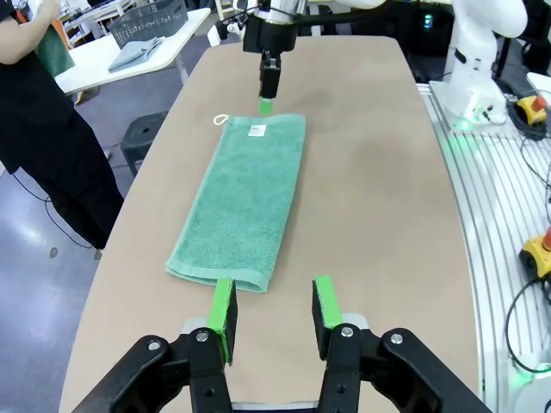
Quick check: how far is the point at (227, 258) from the point at (156, 77)? I need it in cm. Roughly is fine. Format: JSON

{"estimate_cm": 287}

Order the point at (227, 258) and the point at (21, 221) by distance to the camera: which is closest? Format: JSON

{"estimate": "point at (227, 258)"}

Determine the distance from the point at (504, 172) to the point at (346, 384). I need it in cm. Roughly is fine. Format: JSON

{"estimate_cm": 81}

Depth of the point at (113, 128) minus depth of the point at (218, 201)? I need it in cm. Roughly is fine. Format: JSON

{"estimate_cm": 182}

